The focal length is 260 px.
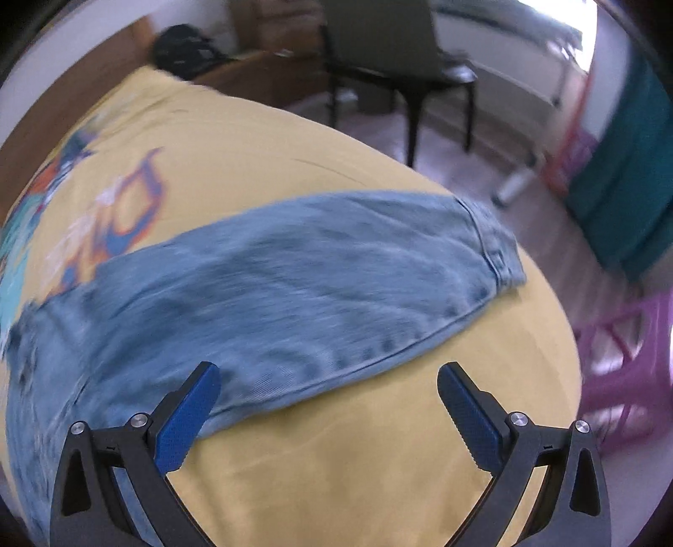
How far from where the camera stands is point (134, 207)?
0.906 feet

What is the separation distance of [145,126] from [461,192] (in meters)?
1.12

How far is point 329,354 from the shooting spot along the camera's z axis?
16.2 centimetres

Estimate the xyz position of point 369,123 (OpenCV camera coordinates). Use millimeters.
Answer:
(194, -855, 1156)

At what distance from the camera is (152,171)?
31.5 cm

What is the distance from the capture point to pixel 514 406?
0.447ft

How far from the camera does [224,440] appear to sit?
152 millimetres

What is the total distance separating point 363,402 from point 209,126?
0.49 metres

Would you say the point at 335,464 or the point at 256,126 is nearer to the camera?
the point at 335,464

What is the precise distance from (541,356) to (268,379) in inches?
8.05

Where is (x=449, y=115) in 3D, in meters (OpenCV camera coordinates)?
(0.682, -0.995, 1.156)

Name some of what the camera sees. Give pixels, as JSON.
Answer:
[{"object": "pink stool", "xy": [622, 361]}, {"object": "black chair", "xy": [395, 63]}]

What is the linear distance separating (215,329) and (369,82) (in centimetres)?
85.7

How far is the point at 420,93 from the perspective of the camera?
1.923 feet

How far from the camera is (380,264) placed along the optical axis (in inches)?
7.40

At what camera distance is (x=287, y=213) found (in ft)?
0.71

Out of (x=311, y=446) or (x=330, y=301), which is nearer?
(x=311, y=446)

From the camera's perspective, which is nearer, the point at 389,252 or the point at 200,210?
the point at 389,252
